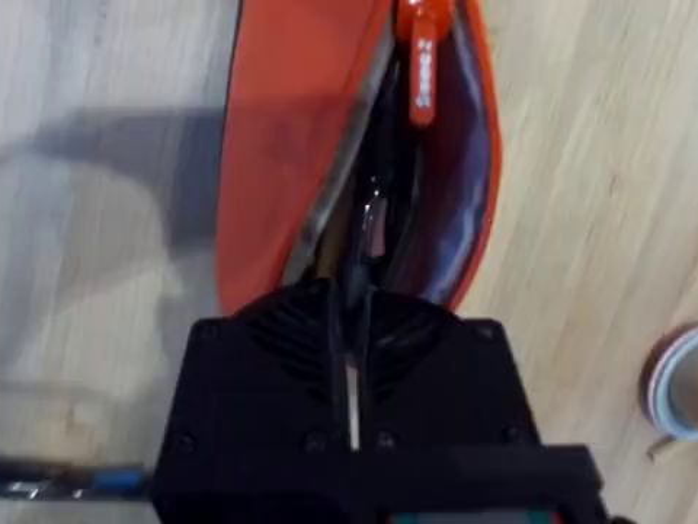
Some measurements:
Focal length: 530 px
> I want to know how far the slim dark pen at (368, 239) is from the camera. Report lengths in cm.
18.7 cm
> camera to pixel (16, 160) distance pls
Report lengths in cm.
23.4 cm
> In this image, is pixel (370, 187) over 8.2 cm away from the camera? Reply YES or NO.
YES
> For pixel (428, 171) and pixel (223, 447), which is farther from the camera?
Pixel (428, 171)
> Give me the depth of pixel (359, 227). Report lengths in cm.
18.7 cm
